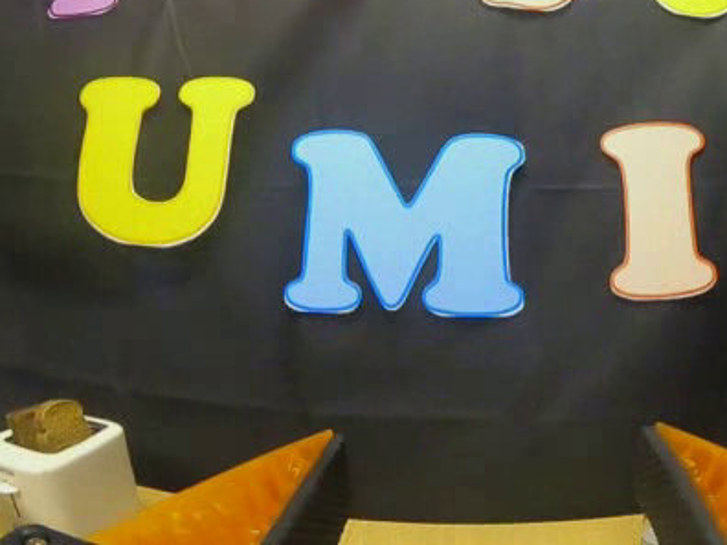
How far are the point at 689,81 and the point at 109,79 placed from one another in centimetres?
103.7

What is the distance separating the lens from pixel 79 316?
3.144ft

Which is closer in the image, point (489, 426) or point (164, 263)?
point (489, 426)

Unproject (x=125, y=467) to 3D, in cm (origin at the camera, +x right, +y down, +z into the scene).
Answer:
(-34.2, 31.3, 73.5)

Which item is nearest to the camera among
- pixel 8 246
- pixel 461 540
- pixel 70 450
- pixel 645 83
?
pixel 70 450

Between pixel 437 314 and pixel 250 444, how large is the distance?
0.392 m

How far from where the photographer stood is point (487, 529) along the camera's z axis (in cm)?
76.1

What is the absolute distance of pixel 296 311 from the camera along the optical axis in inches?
35.83

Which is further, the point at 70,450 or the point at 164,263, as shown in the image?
the point at 164,263

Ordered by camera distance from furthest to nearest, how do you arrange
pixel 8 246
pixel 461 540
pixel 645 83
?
pixel 8 246, pixel 645 83, pixel 461 540

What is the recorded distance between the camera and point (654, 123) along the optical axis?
0.823m

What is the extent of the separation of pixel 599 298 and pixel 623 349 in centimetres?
9.7

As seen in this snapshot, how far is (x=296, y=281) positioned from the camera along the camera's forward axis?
0.910 m

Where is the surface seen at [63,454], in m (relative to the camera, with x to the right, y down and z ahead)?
(-0.371, 0.257, 0.613)

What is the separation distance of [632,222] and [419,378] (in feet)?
1.377

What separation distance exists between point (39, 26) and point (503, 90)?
3.233 ft

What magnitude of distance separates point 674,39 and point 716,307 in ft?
1.725

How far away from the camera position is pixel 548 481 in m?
0.827

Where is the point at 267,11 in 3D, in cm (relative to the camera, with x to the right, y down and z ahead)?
(-19.3, -51.4, 95.0)

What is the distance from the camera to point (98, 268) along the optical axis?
0.958m

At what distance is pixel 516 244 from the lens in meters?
0.859

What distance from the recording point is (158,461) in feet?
3.065
